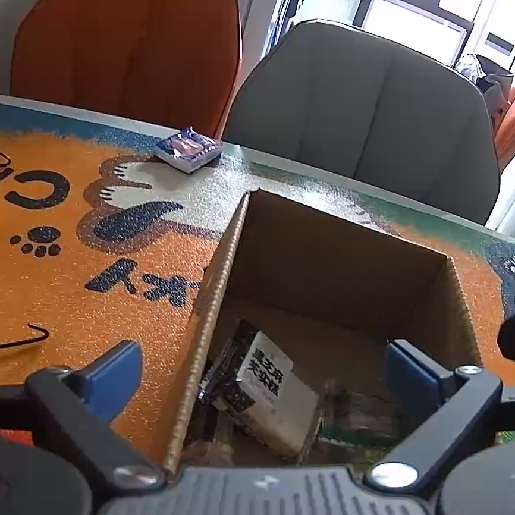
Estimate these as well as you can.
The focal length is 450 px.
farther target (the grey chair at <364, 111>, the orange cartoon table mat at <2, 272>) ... the grey chair
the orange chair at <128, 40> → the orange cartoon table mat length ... 63.2 centimeters
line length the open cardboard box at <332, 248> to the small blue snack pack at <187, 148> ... 24.2 centimeters
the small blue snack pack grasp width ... 6.0 centimeters
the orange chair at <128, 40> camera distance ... 76.8 centimeters
